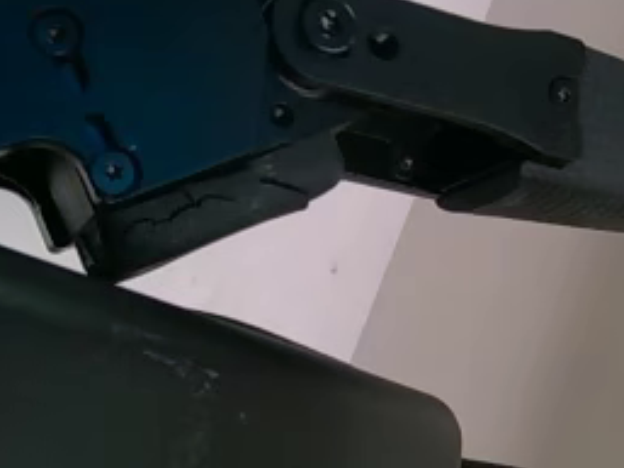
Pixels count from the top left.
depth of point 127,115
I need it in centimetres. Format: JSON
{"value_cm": 7.8}
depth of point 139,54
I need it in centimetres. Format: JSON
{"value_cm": 7.9}
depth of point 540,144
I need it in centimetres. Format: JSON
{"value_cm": 9.2}
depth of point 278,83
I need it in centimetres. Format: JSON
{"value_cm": 8.4}
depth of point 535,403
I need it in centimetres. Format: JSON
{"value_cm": 74.4}
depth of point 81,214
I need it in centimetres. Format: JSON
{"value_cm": 8.2}
